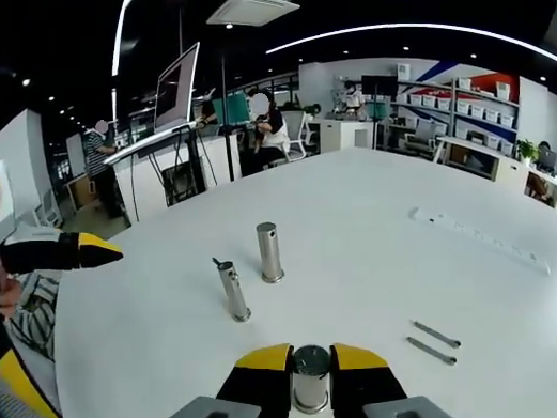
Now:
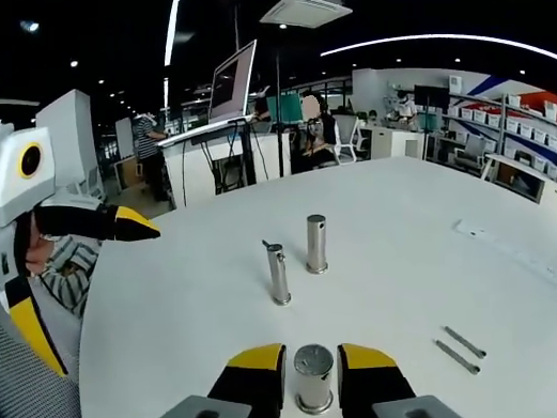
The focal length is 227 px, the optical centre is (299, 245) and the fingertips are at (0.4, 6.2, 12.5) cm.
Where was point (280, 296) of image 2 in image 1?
[239, 312]
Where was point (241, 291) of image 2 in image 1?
[199, 311]
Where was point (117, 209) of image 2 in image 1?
[78, 236]
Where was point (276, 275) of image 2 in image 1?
[231, 292]
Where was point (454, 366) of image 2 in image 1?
[429, 360]
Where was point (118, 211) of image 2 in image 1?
[79, 238]
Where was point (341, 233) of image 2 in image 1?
[295, 234]
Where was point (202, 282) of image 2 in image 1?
[161, 305]
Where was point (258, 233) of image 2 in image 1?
[210, 245]
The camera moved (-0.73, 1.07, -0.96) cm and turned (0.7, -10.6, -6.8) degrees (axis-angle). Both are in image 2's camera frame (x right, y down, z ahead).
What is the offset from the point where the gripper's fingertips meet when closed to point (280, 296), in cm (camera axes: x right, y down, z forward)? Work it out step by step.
In image 1: (239, 312)
Lens distortion: too large to triangulate
Depth ≈ 21.3 cm
Right of the camera = (x - centre x) * depth / focal length = (280 - 299) * 21.3 / 227 = -1.8 cm
Down from the camera = (y - centre y) * depth / focal length = (296 - 245) * 21.3 / 227 = 4.8 cm
Offset = (right, down, depth) - fingertips = (-1.8, 4.8, 21.3) - (0.4, 6.2, 12.5) = (-2.2, -1.4, 8.8) cm
Is that point where the fingertips would close? no
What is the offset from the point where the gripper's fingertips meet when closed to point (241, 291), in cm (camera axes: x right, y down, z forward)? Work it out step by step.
In image 1: (199, 311)
Lens distortion: too large to triangulate
Depth ≈ 23.7 cm
Right of the camera ≈ -6.3 cm
Down from the camera ≈ 5.0 cm
Offset = (right, down, depth) - fingertips = (-6.3, 5.0, 23.7) - (0.4, 6.2, 12.5) = (-6.7, -1.2, 11.2) cm
Is that point where the fingertips would close? no
